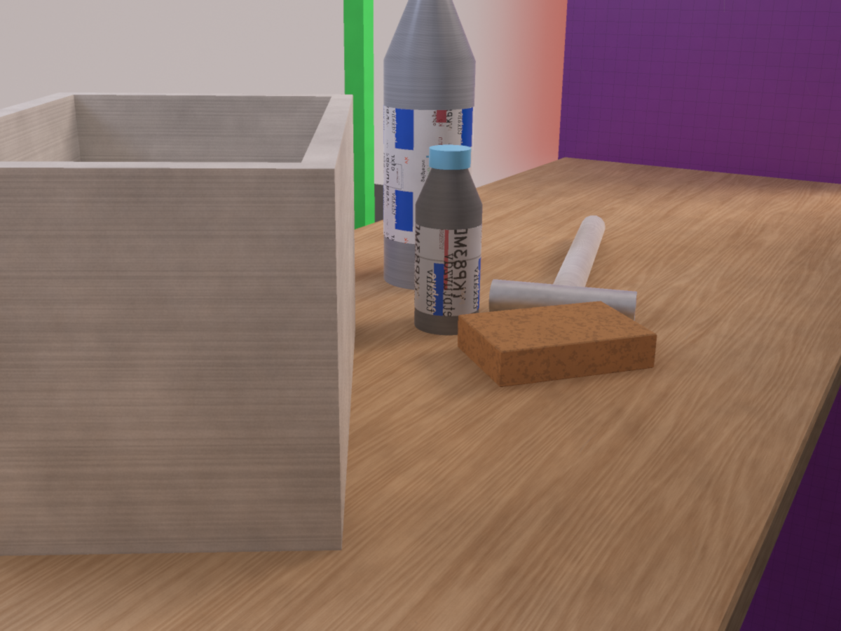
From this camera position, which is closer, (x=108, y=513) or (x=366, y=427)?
(x=108, y=513)

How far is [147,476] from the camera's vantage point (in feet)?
1.29

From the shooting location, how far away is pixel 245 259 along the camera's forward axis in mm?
364

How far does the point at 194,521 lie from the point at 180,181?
0.15 meters

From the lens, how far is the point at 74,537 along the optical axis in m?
0.40

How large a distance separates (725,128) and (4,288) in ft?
3.83

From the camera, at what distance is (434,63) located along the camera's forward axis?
720mm

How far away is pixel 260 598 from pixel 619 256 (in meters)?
0.60

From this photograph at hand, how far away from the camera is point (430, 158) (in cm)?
65.2

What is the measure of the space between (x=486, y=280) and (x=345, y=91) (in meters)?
2.56

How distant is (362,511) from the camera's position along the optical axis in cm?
44.0

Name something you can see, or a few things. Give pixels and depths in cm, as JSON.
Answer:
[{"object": "box", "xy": [555, 343], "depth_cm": 59.1}]

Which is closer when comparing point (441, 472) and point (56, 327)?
point (56, 327)

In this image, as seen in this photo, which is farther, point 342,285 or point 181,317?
point 342,285

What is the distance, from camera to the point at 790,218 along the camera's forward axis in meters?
1.06

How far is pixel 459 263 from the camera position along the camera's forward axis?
658 millimetres

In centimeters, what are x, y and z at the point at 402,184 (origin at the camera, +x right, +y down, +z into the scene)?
(-1.5, -10.8, 75.6)

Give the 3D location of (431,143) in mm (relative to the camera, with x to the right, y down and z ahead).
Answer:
(9, -138, 739)
